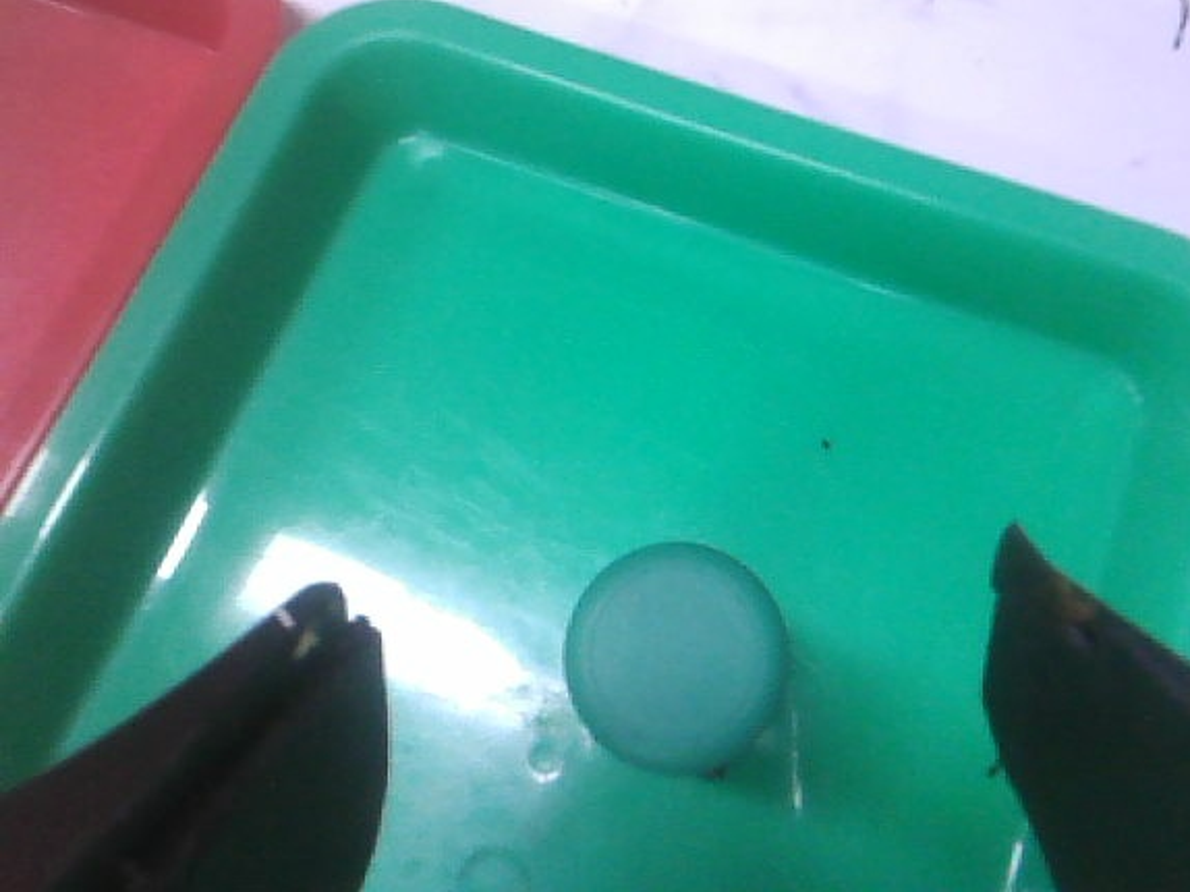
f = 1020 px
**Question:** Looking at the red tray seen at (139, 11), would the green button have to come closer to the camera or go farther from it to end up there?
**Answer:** farther

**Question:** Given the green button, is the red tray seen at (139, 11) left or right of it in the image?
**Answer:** left

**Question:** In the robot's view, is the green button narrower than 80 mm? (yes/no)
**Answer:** yes

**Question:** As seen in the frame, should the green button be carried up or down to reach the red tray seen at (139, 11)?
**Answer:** up

